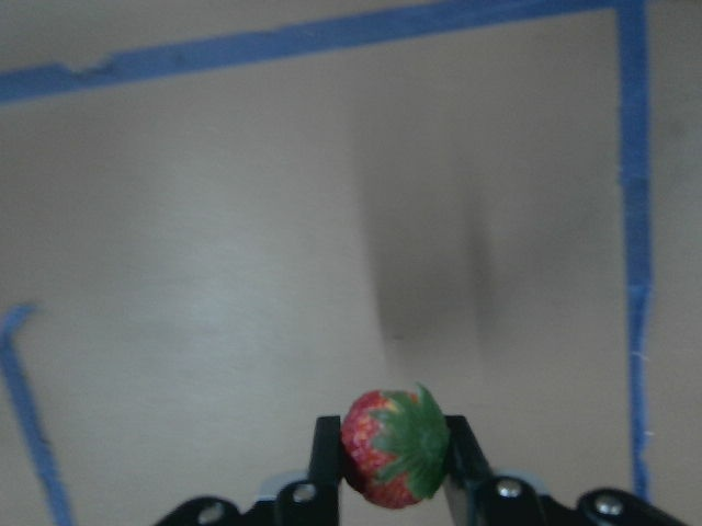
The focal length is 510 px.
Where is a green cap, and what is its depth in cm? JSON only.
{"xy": [395, 445], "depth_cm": 13.7}
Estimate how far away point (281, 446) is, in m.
0.22
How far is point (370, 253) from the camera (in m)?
0.20
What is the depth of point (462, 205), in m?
0.19
